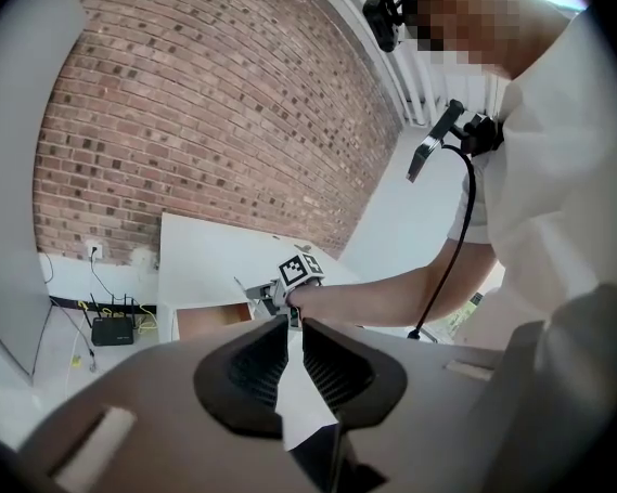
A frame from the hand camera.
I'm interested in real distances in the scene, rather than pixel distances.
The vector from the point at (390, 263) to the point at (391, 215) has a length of 58 cm.
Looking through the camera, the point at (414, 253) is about 168 cm away.
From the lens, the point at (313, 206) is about 139 cm away.
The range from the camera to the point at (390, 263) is 183 cm.
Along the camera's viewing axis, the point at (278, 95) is 72 cm out.
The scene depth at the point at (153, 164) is 52 cm.
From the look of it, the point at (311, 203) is 135 cm from the camera.
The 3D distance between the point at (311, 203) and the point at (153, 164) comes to 112 cm.
